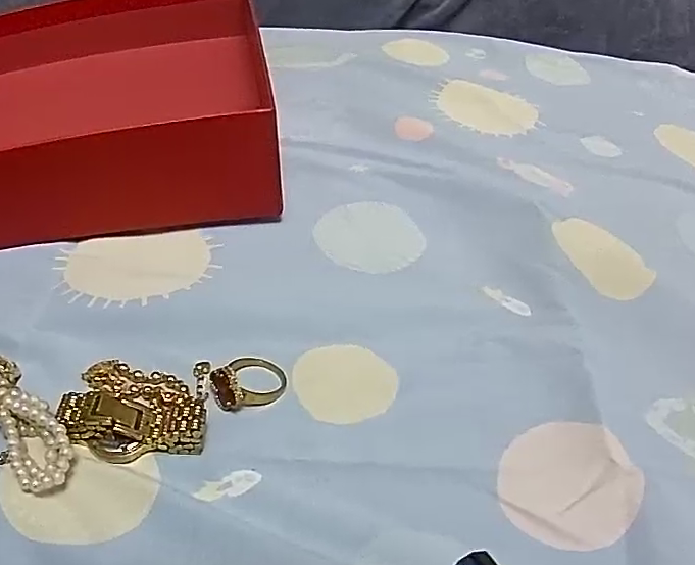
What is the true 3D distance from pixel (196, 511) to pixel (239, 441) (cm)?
2.7 cm

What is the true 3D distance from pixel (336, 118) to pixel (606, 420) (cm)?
21.4 cm

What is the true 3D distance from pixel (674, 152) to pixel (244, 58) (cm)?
27.9 cm

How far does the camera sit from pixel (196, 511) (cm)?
16.2 cm

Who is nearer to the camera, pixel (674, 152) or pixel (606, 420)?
pixel (606, 420)

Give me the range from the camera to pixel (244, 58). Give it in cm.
39.7 cm

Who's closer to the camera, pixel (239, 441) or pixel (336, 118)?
pixel (239, 441)

